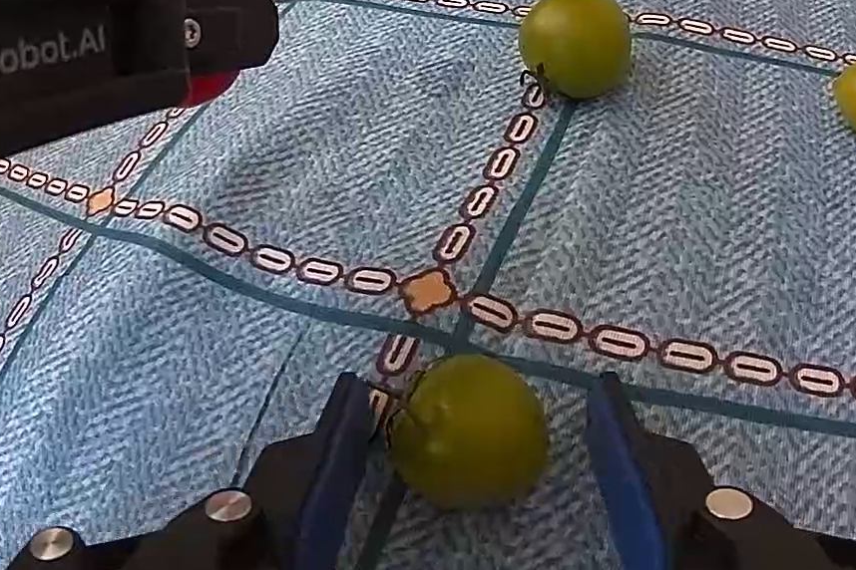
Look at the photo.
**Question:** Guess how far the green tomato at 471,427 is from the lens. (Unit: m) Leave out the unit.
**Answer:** 0.106

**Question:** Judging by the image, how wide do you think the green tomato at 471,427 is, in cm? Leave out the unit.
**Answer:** 2.9

